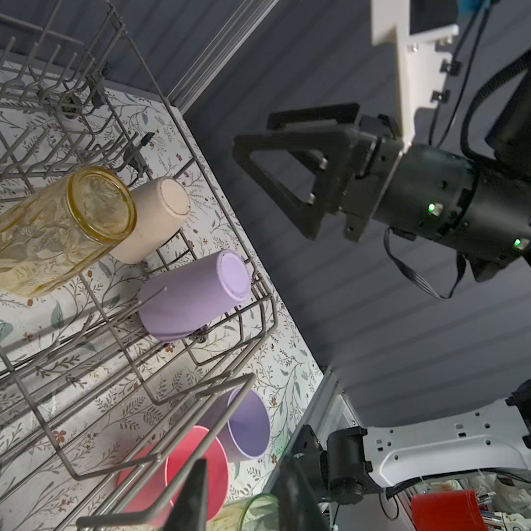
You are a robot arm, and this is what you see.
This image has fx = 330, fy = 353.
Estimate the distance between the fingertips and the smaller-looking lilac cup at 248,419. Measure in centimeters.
About 34.8 cm from the smaller-looking lilac cup at 248,419.
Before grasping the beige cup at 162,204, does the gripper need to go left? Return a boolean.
true
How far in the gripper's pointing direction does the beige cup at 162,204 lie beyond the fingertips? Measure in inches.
Looks like 12.4 in.
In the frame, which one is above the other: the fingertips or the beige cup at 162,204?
In the frame, the beige cup at 162,204 is above the fingertips.
